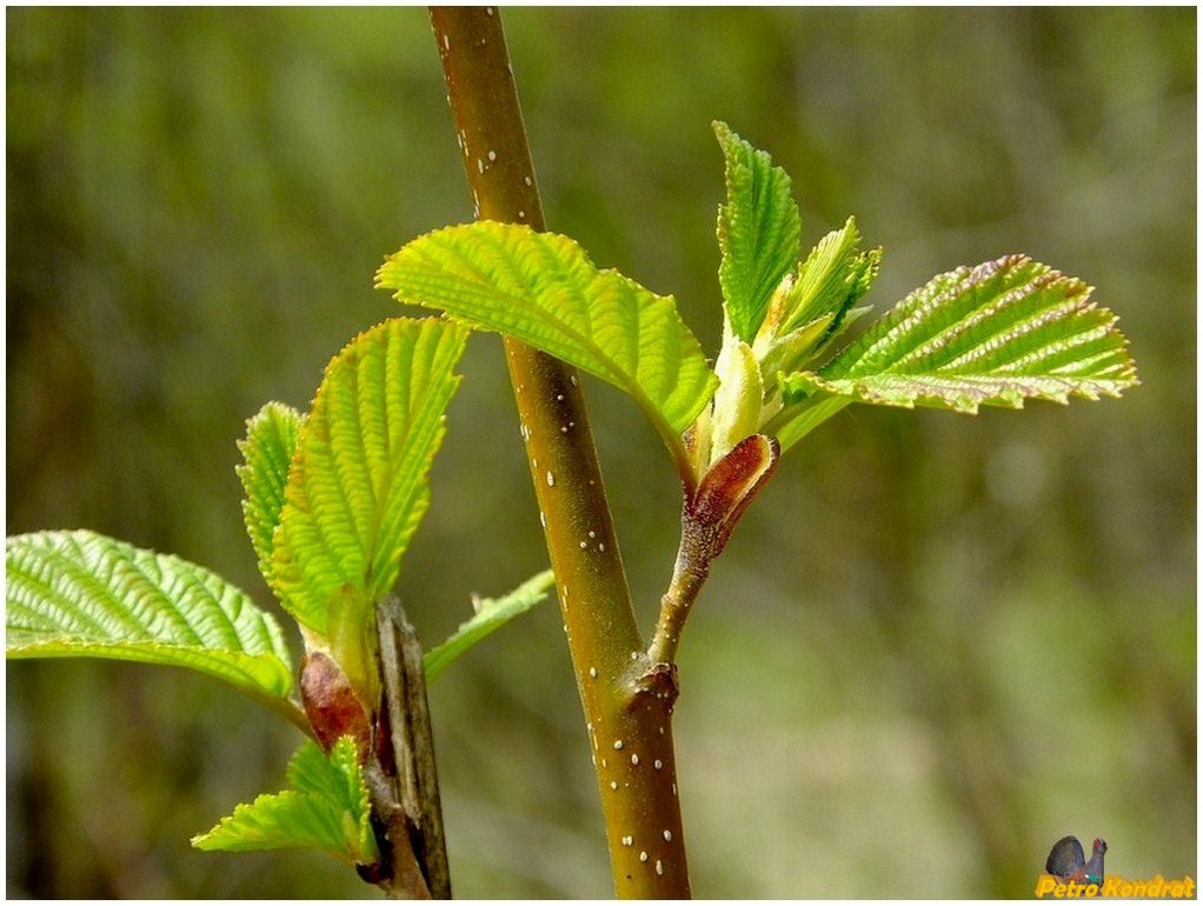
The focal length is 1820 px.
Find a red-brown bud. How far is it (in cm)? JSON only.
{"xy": [332, 704], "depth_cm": 14.4}
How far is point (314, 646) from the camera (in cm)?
14.7
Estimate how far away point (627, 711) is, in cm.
13.5
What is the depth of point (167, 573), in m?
0.166
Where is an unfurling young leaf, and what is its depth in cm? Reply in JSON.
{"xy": [361, 481], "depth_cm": 14.2}
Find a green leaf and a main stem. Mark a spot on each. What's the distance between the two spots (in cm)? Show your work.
Green leaf: pixel (981, 344), depth ≈ 13.7 cm
Main stem: pixel (576, 494), depth ≈ 13.7 cm
Gap in the image plane ≈ 3.3 cm
Depth gap = 13.7 − 13.7 = 0.0 cm
Total distance = √(gap in the image plane² + depth gap²) = √(3.3² + 0.0²) = 3.3 cm
